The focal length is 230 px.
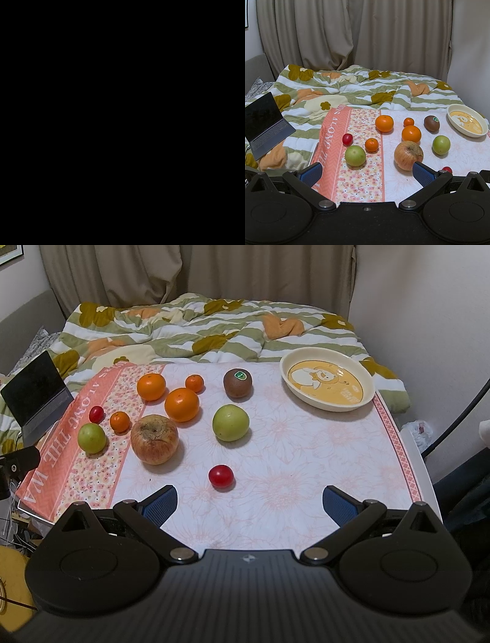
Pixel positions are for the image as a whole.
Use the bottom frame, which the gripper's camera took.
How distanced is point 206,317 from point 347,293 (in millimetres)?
926

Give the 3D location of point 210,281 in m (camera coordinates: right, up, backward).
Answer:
(-0.245, 1.018, -1.263)

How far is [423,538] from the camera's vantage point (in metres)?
0.052

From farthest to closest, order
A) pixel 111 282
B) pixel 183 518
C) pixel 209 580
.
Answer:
pixel 111 282, pixel 183 518, pixel 209 580

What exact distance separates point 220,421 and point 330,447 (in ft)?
0.581

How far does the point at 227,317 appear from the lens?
1.060 m

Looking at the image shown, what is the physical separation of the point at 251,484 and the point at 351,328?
118.6cm

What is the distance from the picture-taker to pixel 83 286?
1.038 m

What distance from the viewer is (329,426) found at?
0.377 metres

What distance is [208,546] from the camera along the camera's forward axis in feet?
0.819

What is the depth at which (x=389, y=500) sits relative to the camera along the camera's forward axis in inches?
11.20

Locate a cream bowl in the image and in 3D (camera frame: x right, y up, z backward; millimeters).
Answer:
[329, 382], at (169, 106, -445)

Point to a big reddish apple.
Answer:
[154, 440]

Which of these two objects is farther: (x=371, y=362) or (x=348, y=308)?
(x=348, y=308)

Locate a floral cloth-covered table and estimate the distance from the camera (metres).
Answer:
[306,459], 0.335 metres

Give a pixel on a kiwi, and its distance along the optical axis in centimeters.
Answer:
[237, 383], 39.2 centimeters

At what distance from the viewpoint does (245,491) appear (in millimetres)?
300

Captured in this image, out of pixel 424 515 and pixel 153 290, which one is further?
pixel 153 290

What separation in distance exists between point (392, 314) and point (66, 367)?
158.9 cm

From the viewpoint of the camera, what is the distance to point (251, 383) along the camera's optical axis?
0.407 metres

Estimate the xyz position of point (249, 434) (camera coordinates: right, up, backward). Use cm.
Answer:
(0.3, -0.1, -36.3)
